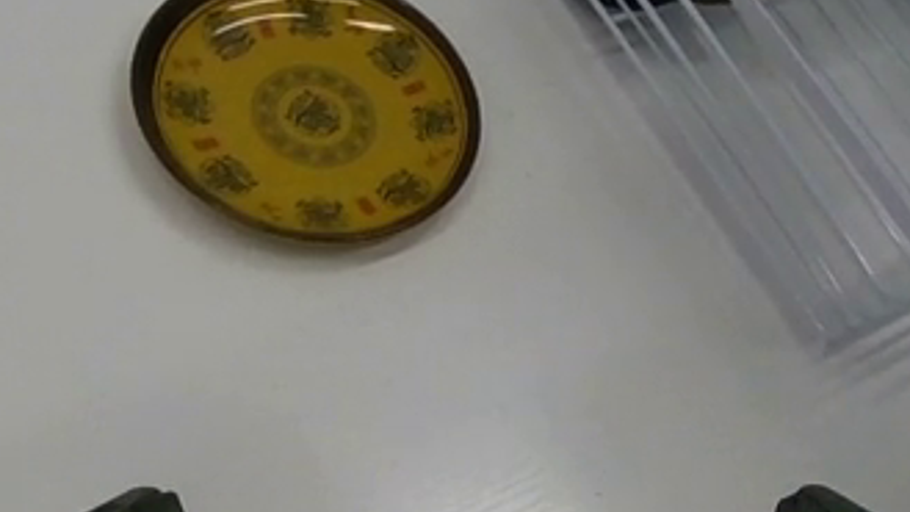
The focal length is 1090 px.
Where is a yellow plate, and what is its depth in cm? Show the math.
Pixel: (302, 95)
Edge pixels: (151, 25), (462, 181)
Apparent span = √((462 − 151)² + (181 − 25)²) = 348 px
True span ≈ 14.9 cm
Depth = focal length × true span ÷ apparent span = 1090 × 14.9 ÷ 348 = 46.7 cm
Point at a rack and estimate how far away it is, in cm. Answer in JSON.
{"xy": [892, 123], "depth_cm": 60.4}
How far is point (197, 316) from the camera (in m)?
0.43
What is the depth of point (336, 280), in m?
0.45
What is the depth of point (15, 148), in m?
0.43
